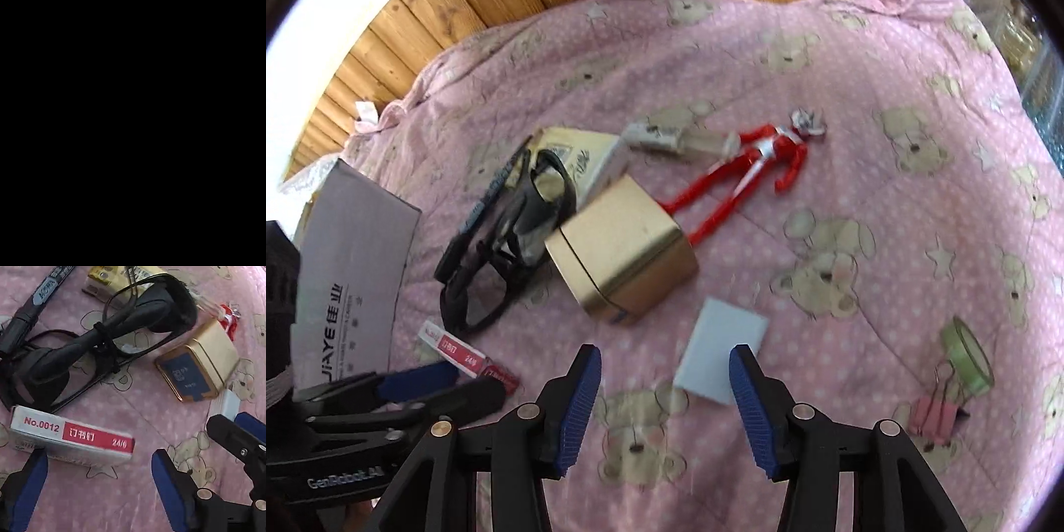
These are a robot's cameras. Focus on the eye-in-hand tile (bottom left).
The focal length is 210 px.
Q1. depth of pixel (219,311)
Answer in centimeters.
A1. 20.9 centimeters.

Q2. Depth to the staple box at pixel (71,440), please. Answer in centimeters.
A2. 10.3 centimeters.

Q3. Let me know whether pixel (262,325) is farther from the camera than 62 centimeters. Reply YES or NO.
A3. NO.

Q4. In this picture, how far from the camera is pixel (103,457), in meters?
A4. 0.116 meters.

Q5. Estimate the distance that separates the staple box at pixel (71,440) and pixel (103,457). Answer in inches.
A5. 0.9 inches.

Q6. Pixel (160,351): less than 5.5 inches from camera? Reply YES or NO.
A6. NO.

